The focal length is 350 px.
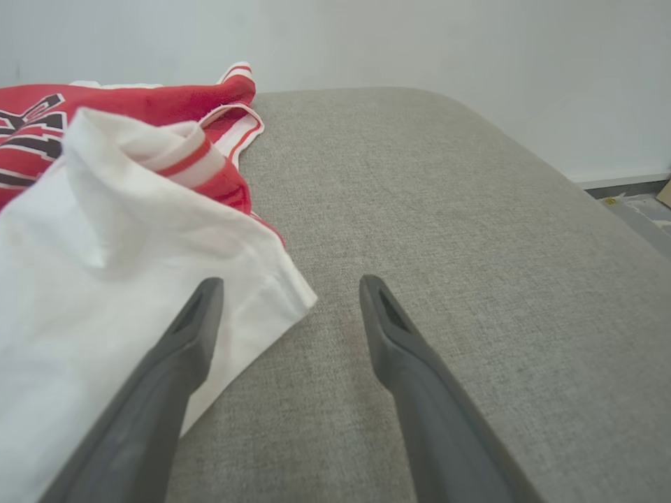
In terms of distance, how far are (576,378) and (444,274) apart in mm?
66

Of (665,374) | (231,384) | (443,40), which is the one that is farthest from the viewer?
(443,40)

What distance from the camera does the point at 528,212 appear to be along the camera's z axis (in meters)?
0.220

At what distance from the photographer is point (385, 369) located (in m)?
0.086

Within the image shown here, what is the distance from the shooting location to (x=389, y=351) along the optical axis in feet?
0.278

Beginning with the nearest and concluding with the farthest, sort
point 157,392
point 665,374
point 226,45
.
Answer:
point 157,392 → point 665,374 → point 226,45

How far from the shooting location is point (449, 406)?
69mm

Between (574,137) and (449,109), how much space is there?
1.817 ft

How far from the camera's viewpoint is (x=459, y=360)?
0.135m

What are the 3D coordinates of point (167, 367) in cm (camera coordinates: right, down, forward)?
(-3.7, 2.6, 7.1)

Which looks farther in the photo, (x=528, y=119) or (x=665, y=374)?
(x=528, y=119)

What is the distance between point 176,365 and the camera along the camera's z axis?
0.237 feet

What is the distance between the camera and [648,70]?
27.45 inches

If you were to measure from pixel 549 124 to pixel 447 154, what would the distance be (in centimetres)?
58.1

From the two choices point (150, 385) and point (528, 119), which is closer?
point (150, 385)

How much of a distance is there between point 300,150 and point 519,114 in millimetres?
588

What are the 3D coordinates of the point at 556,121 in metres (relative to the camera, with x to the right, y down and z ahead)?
(0.424, -0.249, 0.708)

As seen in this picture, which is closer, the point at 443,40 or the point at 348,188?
the point at 348,188

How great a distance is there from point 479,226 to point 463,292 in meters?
0.055

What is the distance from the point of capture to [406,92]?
0.385 metres

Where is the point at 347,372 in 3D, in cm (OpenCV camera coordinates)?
(0.4, 4.5, 12.4)

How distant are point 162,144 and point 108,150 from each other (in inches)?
0.59

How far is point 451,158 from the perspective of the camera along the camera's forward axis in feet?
0.850
